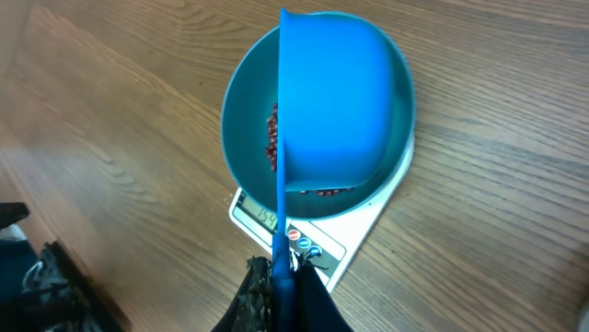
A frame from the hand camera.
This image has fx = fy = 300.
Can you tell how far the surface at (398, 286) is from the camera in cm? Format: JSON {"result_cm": 29.0}
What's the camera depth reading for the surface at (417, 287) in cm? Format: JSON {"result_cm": 28.3}
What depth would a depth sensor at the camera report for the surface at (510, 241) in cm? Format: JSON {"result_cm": 25.4}
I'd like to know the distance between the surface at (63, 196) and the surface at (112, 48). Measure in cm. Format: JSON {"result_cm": 29.1}
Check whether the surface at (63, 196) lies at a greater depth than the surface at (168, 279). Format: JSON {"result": true}
